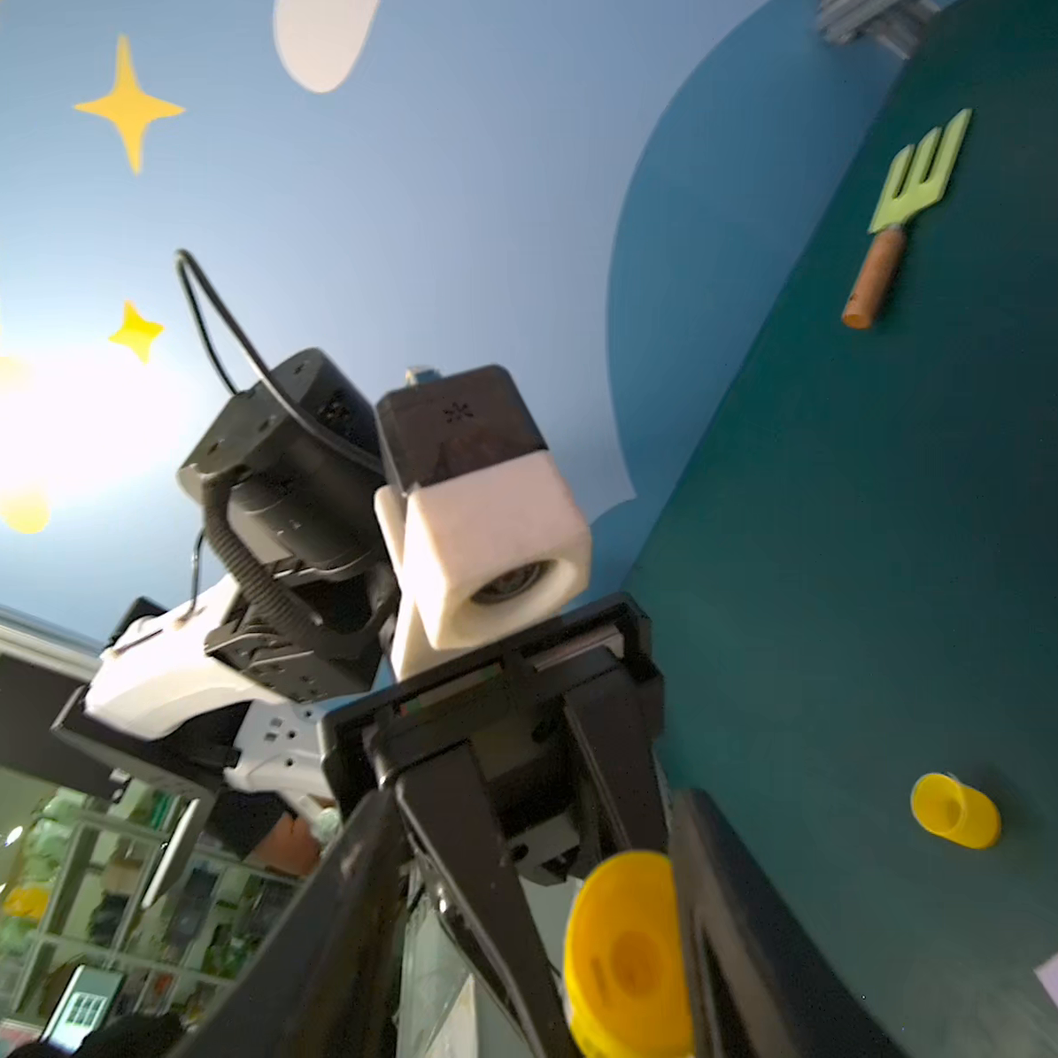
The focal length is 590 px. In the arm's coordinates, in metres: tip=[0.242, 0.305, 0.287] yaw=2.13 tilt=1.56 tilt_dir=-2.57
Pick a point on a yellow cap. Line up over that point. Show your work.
Yellow cap: pixel (628, 993)
Going straight down, the gripper lands at: (550, 836)
Offset right in the image ≈ -0.013 m (measured in the arm's xy plane; from this camera angle, the point appears right of the landing spot)
Offset up in the image ≈ -0.011 m
Image right, in the arm's axes = (cos(yaw), sin(yaw)) = (cos(2.13), sin(2.13)) = (-0.531, 0.848)
Image up, in the arm's axes = (-sin(yaw), cos(yaw)) = (-0.848, -0.531)
Move = offset right · image right + offset up · image up = -0.013 · (-0.531, 0.848) + (-0.011) · (-0.848, -0.531) = (0.016, -0.005) m
Target = tip + move = (0.242, 0.305) + (0.016, -0.005) = (0.258, 0.300) m
Distance to move = √(0.016² + (-0.005)²) = 0.017 m
Lined up before the move (within 0.02 m)? 0.017 < 0.02, so yes
